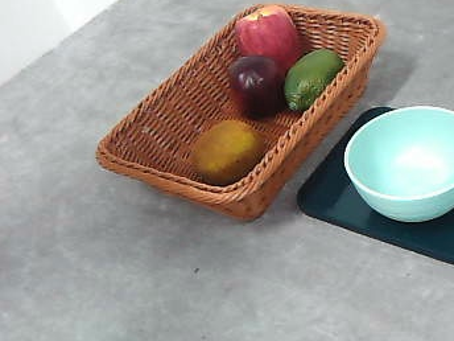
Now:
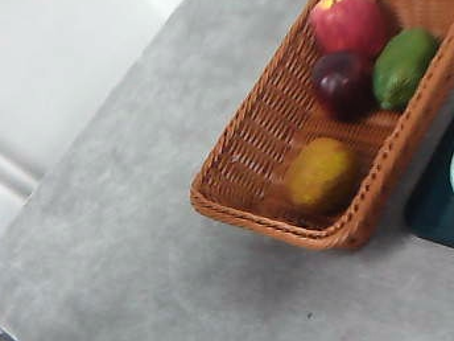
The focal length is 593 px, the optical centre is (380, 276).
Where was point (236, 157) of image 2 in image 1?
[146, 130]
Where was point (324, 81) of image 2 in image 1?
[241, 76]
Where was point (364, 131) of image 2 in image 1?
[271, 128]
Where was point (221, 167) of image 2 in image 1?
[130, 134]
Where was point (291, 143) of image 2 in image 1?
[200, 129]
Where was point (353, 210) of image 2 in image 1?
[254, 174]
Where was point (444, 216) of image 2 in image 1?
[331, 199]
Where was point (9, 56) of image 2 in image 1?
out of view
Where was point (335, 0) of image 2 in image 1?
[261, 15]
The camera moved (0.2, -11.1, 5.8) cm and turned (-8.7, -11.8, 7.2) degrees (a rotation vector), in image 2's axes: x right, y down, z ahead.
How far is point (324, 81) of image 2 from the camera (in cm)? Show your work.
In image 1: (241, 76)
Lens distortion: small
With the camera's turn undone = (241, 76) rotated by (8.7, 11.8, -7.2) degrees = (331, -10)
Disparity in y = -10 - 81 = -91 px
Pixels from centre = -10 - 276 = -286 px
Depth = (focal length * move down - pixels from centre * move ahead) / disparity = (593 * (-11.1) - (-286) * 5.8) / (-91) = (-6582.3 - (-1658.8)) / (-91) = -4923.5 / (-91) = 54.1 cm
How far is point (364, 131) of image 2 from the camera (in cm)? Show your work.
In image 1: (271, 128)
Lens distortion: small
With the camera's turn undone = (271, 128) rotated by (8.7, 11.8, -7.2) degrees = (368, 40)
Disparity in y = 40 - 131 = -91 px
Pixels from centre = 40 - 276 = -236 px
Depth = (focal length * move down - pixels from centre * move ahead) / disparity = (593 * (-11.1) - (-236) * 5.8) / (-91) = (-6582.3 - (-1368.8)) / (-91) = -5213.5 / (-91) = 57.3 cm
